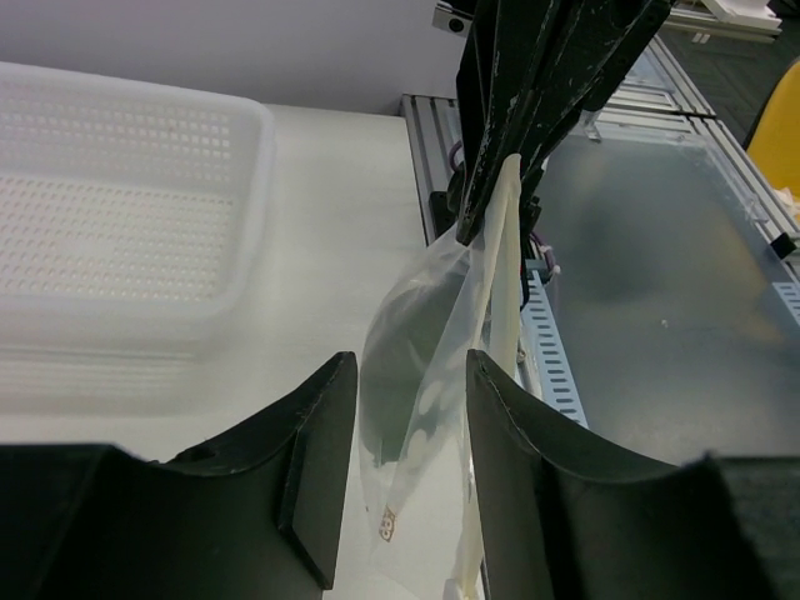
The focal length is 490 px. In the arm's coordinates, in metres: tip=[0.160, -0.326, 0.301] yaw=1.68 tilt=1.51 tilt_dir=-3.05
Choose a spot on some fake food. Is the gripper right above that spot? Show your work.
Fake food: at (401, 331)
Spot straight below the gripper: (354, 544)
Gap right in the picture ≈ 0.002 m
Gap up in the picture ≈ 0.040 m
Picture right, in the arm's axes = (cos(yaw), sin(yaw)) = (cos(1.68), sin(1.68)) = (-0.109, 0.994)
Picture up, in the arm's axes = (-sin(yaw), cos(yaw)) = (-0.994, -0.109)
Move = gap right * picture right + gap up * picture up = 0.002 * (-0.109, 0.994) + 0.040 * (-0.994, -0.109) = (-0.040, -0.002) m
Goal = tip + move = (0.160, -0.326) + (-0.040, -0.002) = (0.120, -0.328) m
Distance to move = sqrt((-0.040)^2 + (-0.002)^2) = 0.040 m
Lined up (within 0.02 m)? 0.040 >= 0.02, so no
